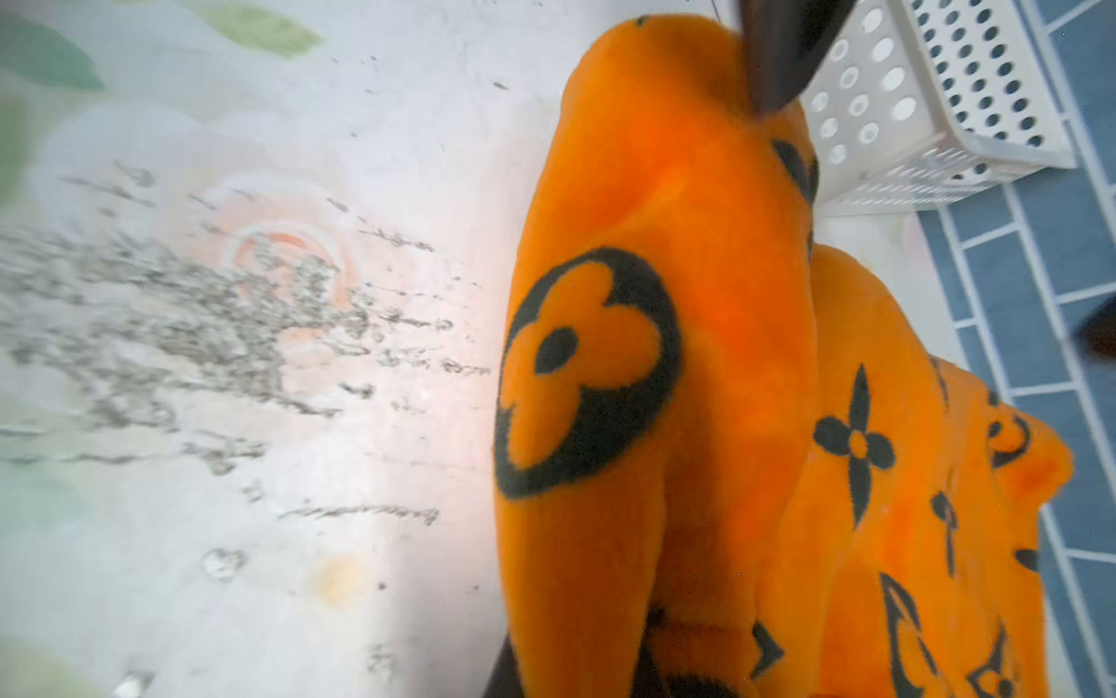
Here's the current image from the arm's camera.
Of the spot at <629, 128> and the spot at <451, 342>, the spot at <451, 342> is lower.
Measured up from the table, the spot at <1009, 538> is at 39 mm.
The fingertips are 40 mm off the table.
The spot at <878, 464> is 52 mm above the table.
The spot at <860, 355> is 56 mm above the table.
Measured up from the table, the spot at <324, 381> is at 0 mm.
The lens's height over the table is 133 mm.
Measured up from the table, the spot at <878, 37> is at 61 mm.
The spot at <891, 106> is 57 mm above the table.
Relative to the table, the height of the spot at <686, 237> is 75 mm.
